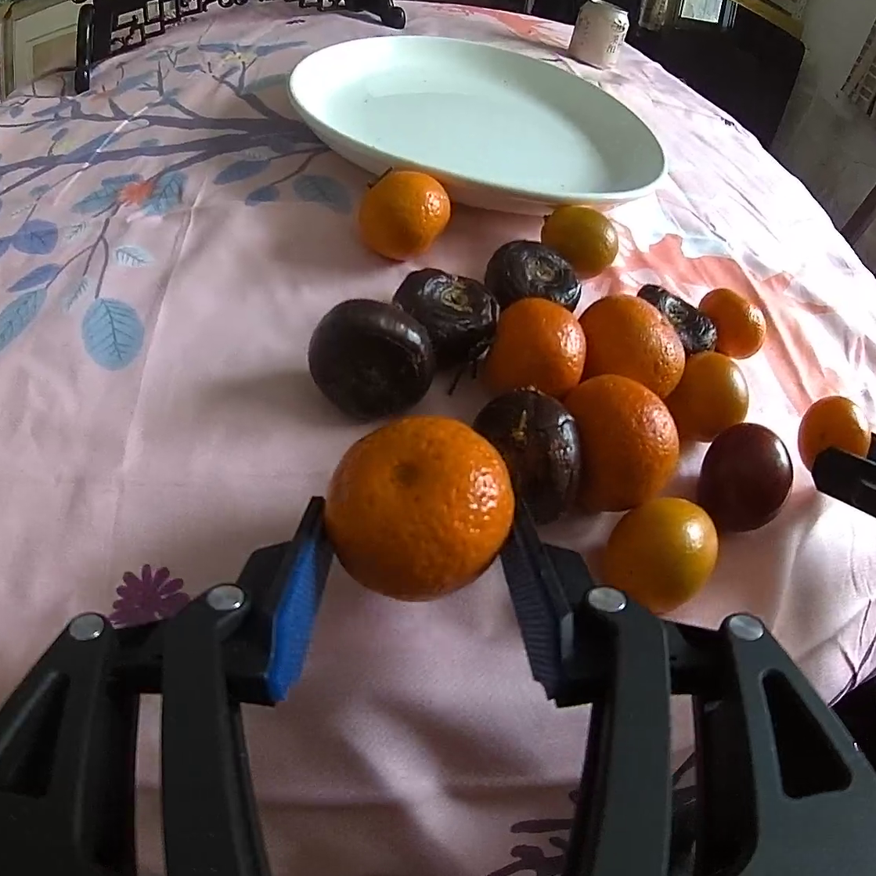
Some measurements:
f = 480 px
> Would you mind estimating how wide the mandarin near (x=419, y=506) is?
0.042 meters
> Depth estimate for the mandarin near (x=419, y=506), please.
0.094 meters
